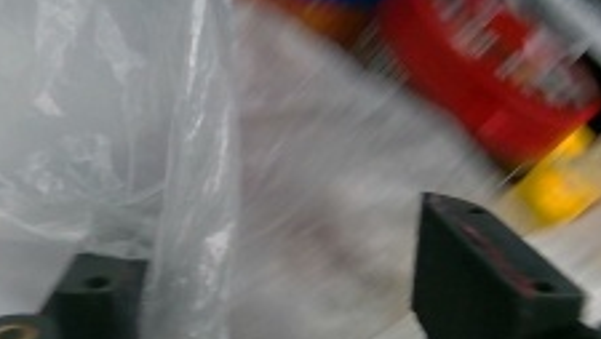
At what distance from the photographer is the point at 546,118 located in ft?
0.46

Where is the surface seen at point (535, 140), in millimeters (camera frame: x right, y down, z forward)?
(56, -7, 145)

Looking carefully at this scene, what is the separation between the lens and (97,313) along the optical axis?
73mm

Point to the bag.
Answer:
(60, 86)

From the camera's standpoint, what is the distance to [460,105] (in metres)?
0.14

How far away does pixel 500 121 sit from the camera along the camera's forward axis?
140 millimetres

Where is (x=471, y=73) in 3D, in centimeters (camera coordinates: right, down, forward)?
(3.8, -2.2, 13.7)

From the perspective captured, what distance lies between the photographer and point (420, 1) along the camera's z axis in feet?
0.47

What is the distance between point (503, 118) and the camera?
0.459 feet

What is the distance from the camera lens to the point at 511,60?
0.470ft

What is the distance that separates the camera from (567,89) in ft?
0.49
